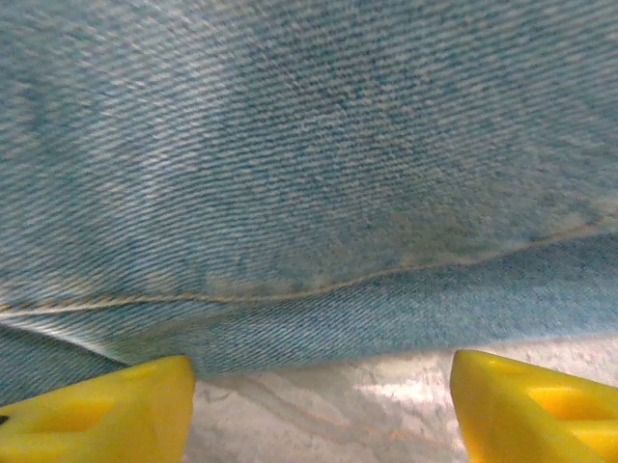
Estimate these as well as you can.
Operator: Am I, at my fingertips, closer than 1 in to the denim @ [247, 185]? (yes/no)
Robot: no
